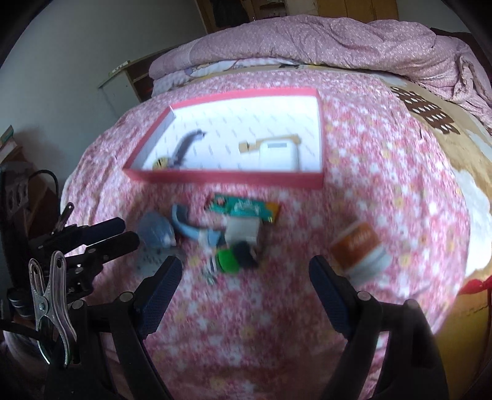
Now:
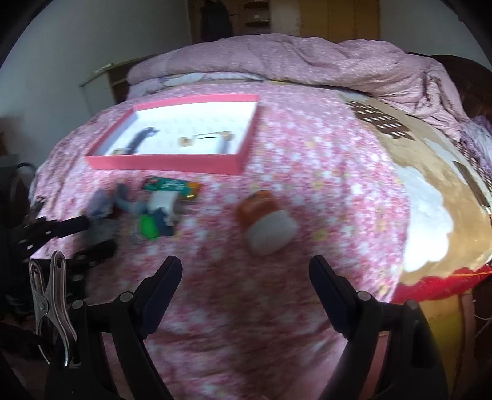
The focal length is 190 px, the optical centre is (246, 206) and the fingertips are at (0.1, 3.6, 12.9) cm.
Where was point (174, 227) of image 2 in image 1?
[258, 258]
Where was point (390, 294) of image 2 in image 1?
[449, 309]
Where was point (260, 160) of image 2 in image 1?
[337, 171]
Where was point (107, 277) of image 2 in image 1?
[181, 315]
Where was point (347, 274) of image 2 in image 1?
[423, 296]
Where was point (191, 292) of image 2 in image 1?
[281, 328]
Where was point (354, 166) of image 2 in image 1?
[429, 180]
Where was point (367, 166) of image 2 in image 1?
[434, 176]
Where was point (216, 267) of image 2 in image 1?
[308, 301]
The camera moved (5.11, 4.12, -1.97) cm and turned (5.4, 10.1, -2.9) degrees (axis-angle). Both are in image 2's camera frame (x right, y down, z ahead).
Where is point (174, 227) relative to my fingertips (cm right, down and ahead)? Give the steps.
In image 1: (258, 258)
Lens distortion: small
Corrected for the turn = (258, 258) rotated by (-5.4, -10.1, 2.9) degrees = (221, 278)
Parallax in y = 278 - 227 = 51 px
Pixels from centre = 278 - 206 = 72 px
Depth = (focal length * move down - pixels from centre * move ahead) / parallax = (190 * 4.12 - 72 * (-1.97)) / 51 = (782.8 - (-141.84)) / 51 = 924.64 / 51 = 18.1 cm
Right of the camera ≈ -7.3 cm
Down from the camera ≈ 2.1 cm
Offset = (right, down, depth) - fingertips = (-7.3, 2.1, 18.1) - (0.1, 3.6, 12.9) = (-7.4, -1.5, 5.2) cm
Between the fingers? no
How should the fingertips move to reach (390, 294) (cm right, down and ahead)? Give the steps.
In image 1: (449, 309)
Lens distortion: too large to triangulate
Depth by eye ≈ 11.9 cm
Right of the camera ≈ 12.9 cm
Down from the camera ≈ 7.8 cm
Offset = (right, down, depth) - fingertips = (12.9, 7.8, 11.9) - (0.1, 3.6, 12.9) = (12.8, 4.2, -1.0) cm
Between the fingers? no
